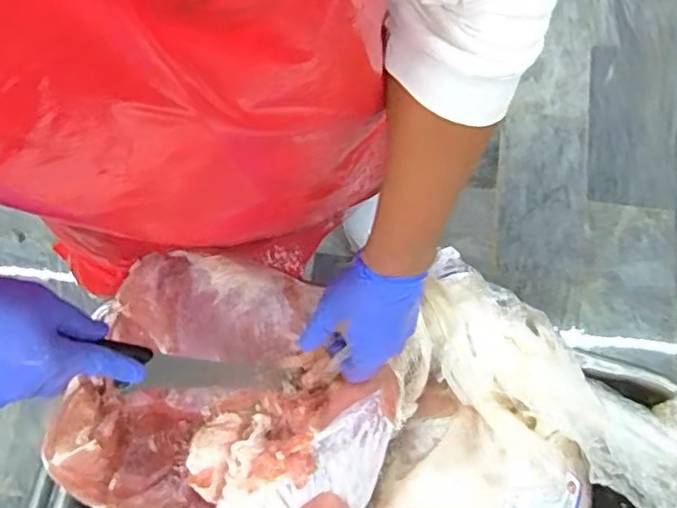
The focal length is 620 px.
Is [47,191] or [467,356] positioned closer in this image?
[47,191]

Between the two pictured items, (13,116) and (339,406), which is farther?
(339,406)

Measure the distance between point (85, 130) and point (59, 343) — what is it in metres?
0.246

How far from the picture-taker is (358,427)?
60.5 cm

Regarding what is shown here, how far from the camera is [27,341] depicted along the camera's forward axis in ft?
1.393

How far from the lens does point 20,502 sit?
1310mm

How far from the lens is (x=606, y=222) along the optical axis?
1402 mm

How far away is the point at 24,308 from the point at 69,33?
292mm

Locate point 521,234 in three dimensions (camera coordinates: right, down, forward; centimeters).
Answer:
(41.0, -4.6, 140.3)

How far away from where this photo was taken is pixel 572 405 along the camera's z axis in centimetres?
66.5

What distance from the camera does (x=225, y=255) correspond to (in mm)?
668

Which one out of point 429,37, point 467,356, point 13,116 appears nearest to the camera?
point 13,116

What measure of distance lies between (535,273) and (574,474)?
28.62 inches

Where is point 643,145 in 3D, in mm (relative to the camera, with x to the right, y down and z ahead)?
(710, -256, 1456)

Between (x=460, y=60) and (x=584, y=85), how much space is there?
1264 mm

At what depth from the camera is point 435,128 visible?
393mm

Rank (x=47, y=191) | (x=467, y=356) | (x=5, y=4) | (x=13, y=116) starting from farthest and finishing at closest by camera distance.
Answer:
(x=467, y=356) → (x=47, y=191) → (x=13, y=116) → (x=5, y=4)

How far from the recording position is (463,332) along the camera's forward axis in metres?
0.675

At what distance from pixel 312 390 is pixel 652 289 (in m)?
1.036

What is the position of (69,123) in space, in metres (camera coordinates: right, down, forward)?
(-0.108, -0.052, 0.240)

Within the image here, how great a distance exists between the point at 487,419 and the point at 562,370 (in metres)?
0.097

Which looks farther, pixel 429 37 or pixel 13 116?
pixel 429 37

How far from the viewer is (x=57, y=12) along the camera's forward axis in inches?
7.36
